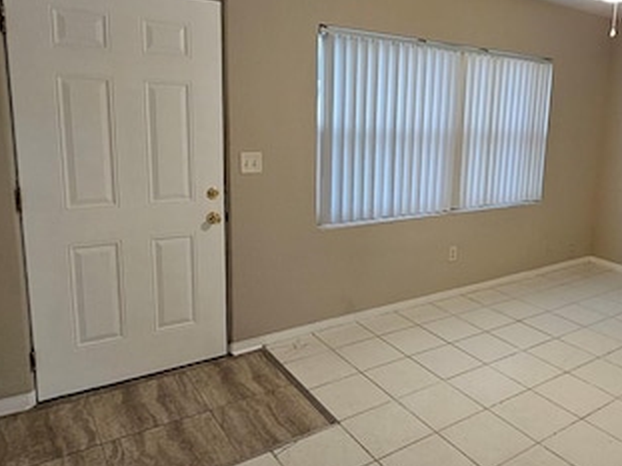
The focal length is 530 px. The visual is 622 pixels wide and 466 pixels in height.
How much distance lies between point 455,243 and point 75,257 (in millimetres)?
2458

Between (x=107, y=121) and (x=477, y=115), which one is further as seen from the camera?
(x=477, y=115)

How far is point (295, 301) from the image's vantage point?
344 cm

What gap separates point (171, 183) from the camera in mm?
2945

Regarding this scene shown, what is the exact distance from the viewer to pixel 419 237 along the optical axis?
379 cm

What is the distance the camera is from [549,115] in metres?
4.14

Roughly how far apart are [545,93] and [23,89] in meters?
3.56

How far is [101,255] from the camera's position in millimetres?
2909

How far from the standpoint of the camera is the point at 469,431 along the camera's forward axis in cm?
243

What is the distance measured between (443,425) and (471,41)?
8.52 feet

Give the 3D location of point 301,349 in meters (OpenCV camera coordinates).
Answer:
(-0.02, 0.68, 3.33)

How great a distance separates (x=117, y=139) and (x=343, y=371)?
166 cm

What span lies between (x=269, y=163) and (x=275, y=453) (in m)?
1.52

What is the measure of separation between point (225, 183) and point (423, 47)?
1.59 metres

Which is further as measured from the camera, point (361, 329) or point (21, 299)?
point (361, 329)

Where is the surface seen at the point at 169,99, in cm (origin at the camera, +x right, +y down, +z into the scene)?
(-67, -68, 283)

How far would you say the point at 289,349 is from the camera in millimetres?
3346

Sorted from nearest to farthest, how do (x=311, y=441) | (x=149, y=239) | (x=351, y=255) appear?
(x=311, y=441) → (x=149, y=239) → (x=351, y=255)

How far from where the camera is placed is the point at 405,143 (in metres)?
3.56

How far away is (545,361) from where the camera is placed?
2991 millimetres

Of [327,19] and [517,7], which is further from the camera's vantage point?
[517,7]

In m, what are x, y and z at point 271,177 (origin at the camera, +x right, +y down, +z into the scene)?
(-0.19, -0.34, 3.17)

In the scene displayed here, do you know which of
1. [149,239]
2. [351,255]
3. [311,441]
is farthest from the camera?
[351,255]
